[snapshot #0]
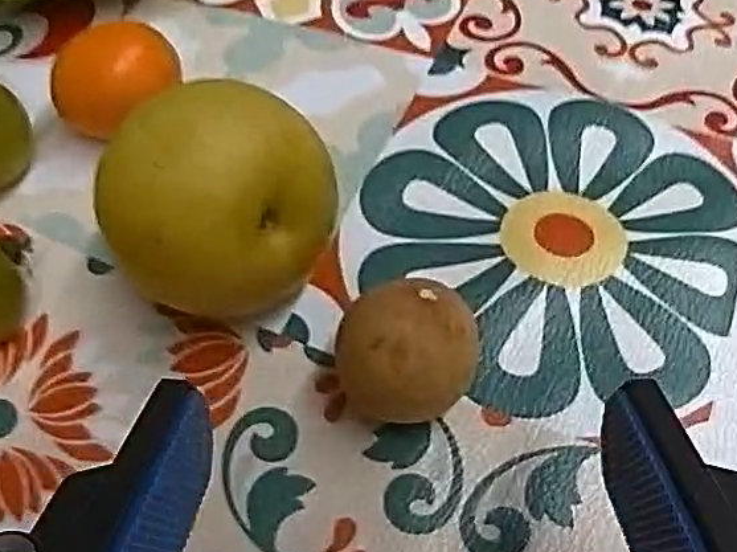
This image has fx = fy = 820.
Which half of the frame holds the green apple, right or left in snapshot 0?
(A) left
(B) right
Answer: (A) left
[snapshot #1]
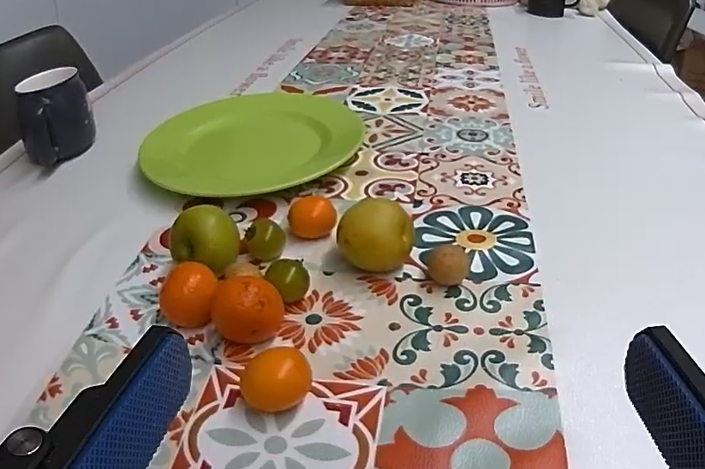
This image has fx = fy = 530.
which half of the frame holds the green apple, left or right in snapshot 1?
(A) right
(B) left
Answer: (B) left
